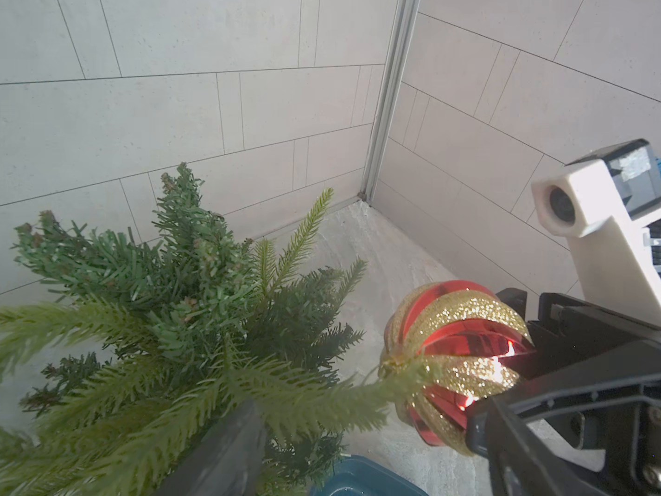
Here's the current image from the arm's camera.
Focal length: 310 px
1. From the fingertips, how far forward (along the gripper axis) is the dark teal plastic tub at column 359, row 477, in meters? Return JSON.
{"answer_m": 0.164}
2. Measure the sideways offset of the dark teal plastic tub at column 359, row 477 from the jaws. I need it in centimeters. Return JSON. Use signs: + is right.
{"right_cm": -1.8}
